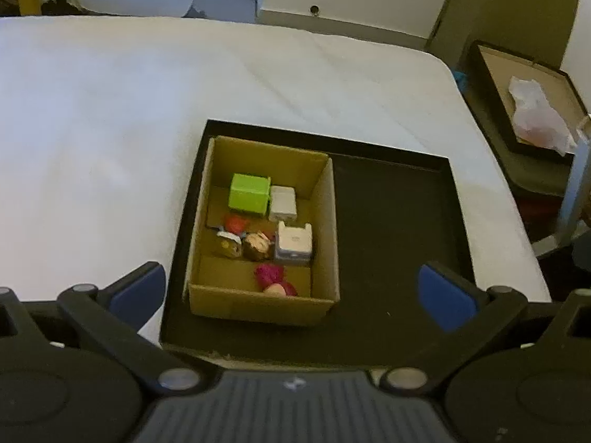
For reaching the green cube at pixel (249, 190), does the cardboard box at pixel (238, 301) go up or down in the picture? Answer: up
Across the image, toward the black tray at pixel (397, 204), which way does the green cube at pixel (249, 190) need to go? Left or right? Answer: right
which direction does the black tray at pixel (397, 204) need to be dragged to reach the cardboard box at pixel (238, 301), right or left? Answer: left
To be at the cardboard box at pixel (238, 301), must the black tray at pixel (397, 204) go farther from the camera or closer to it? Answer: closer
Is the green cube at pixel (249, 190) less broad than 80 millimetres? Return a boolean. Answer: true
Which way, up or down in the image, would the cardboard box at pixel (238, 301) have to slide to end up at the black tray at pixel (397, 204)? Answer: up
